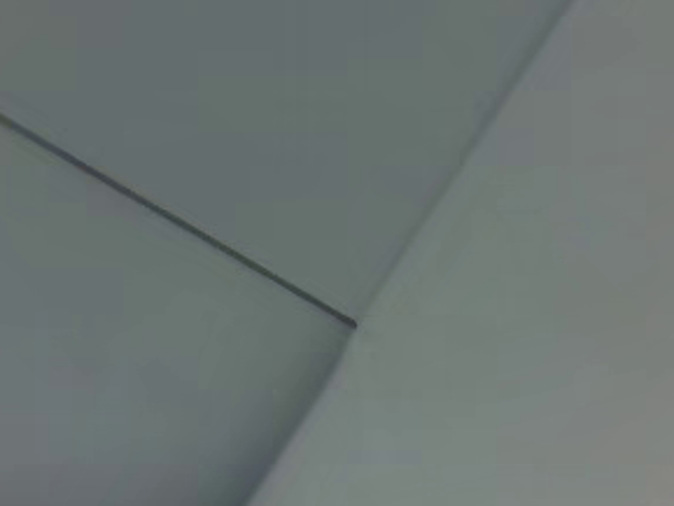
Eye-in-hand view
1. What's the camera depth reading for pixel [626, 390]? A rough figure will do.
558 mm.
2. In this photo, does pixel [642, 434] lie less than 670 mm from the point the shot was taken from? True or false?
True.
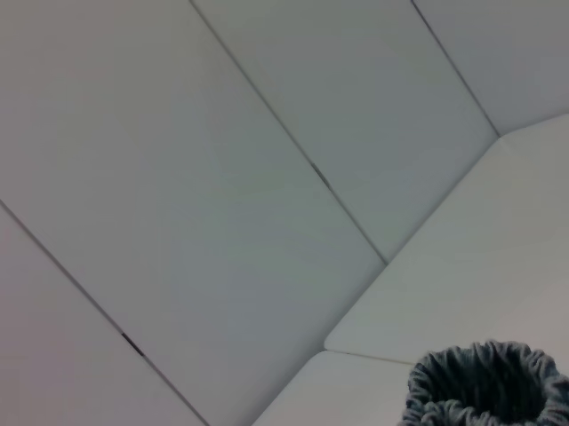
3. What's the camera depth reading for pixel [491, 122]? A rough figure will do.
1053 mm.
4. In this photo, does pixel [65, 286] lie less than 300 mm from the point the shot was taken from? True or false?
False.
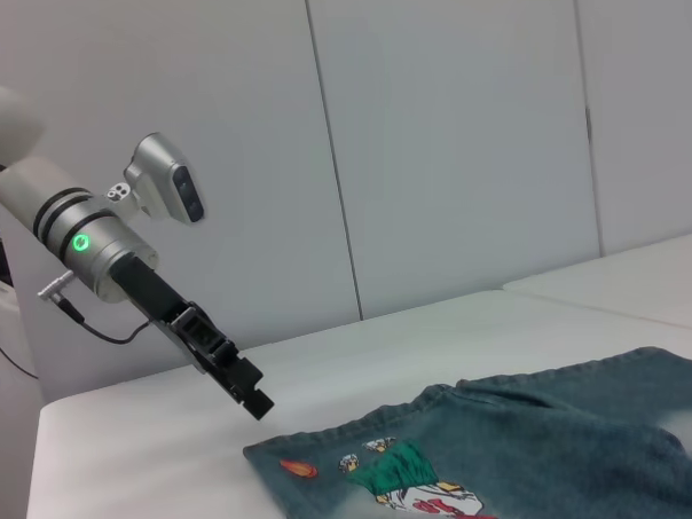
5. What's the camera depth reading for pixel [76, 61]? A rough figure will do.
784 mm.
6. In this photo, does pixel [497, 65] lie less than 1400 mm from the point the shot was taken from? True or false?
True.
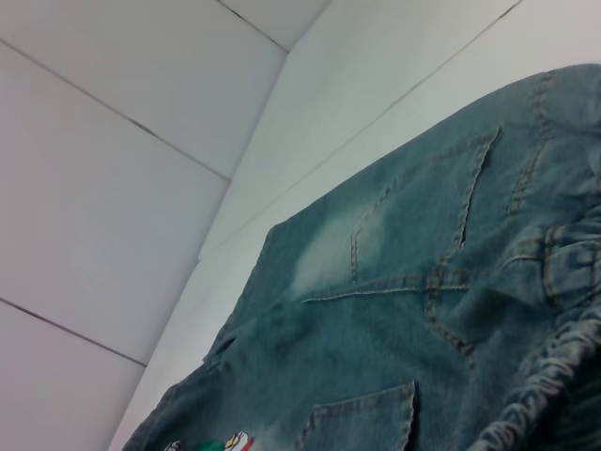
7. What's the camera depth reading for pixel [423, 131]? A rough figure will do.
494 mm.
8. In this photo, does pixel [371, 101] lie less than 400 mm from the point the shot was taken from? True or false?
False.
